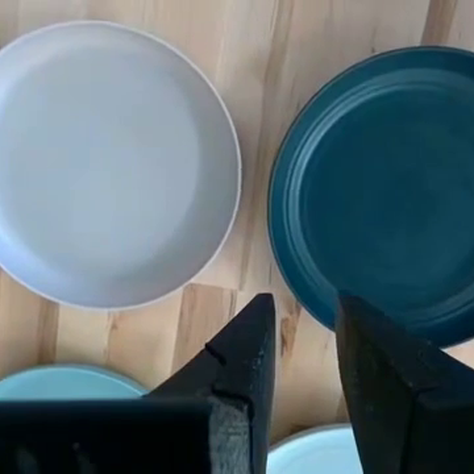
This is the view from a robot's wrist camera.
Prompt: If the camera pans steadily, which direction, left or right, makes the charcoal plate at (x=424, y=191) drop out of view soonest?
Response: left

Prompt: If the off-white plate at (x=94, y=166) is the target, which direction of camera turn would correct the aim, left or right?
Response: left

